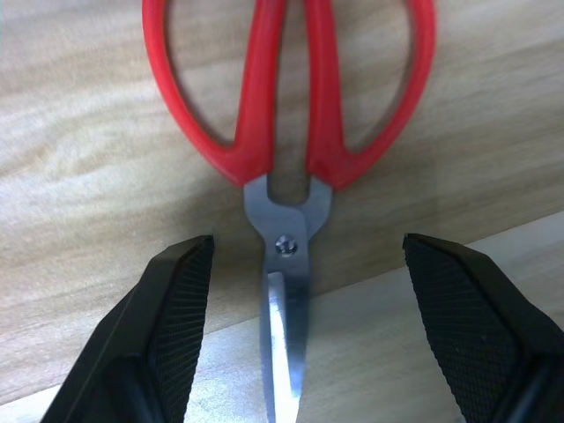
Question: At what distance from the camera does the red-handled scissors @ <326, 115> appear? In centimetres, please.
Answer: Close to 10cm.

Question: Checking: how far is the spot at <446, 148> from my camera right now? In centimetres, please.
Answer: Roughly 11cm from the viewpoint.

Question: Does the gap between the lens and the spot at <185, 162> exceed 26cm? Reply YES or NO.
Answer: NO

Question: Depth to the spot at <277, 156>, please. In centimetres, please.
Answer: I'd estimate 10cm.

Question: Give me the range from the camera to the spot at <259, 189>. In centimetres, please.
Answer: Maybe 10cm.

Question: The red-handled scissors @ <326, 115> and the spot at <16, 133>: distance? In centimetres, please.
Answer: Just about 9cm.

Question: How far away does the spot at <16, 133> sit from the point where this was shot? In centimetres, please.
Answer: I'd estimate 10cm.

